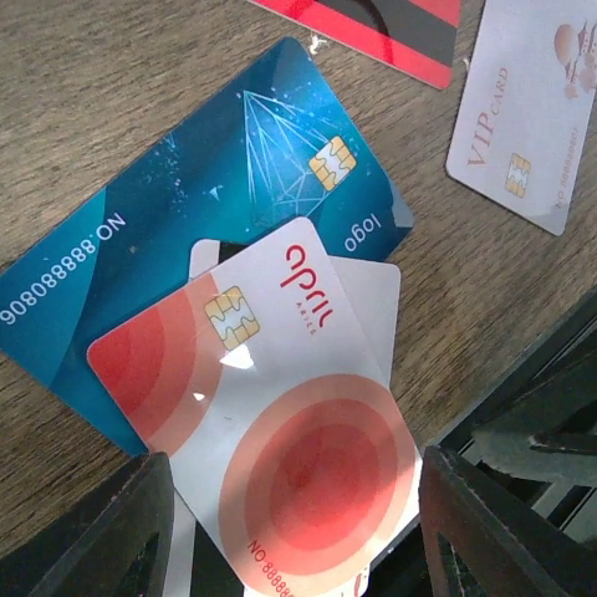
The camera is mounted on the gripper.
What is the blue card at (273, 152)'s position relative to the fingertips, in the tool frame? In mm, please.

left 5 mm, up 57 mm, forward 36 mm

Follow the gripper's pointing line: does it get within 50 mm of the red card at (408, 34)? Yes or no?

no

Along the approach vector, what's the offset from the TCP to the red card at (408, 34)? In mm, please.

roughly 65 mm

